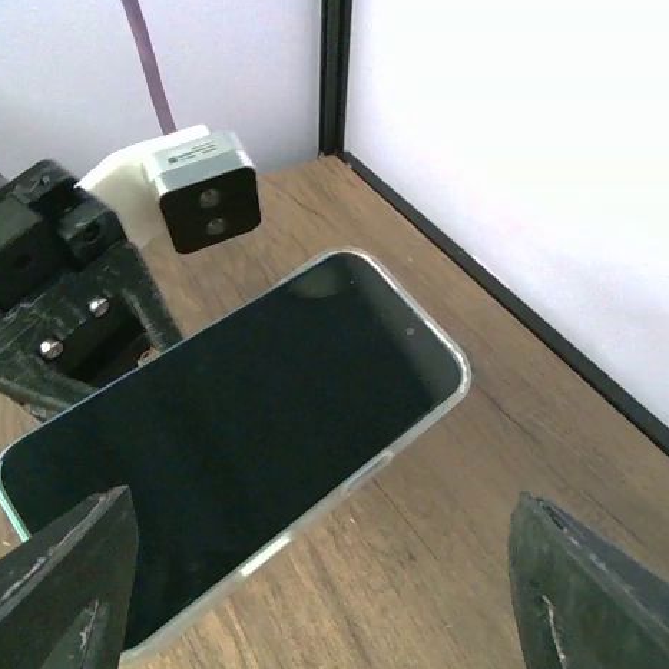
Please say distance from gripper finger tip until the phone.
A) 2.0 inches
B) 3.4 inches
B
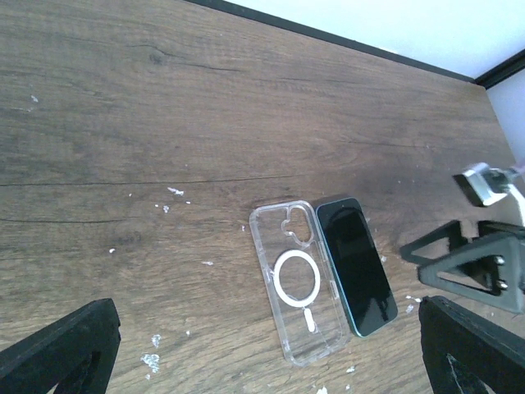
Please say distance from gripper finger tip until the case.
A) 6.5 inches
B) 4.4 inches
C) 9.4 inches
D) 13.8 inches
C
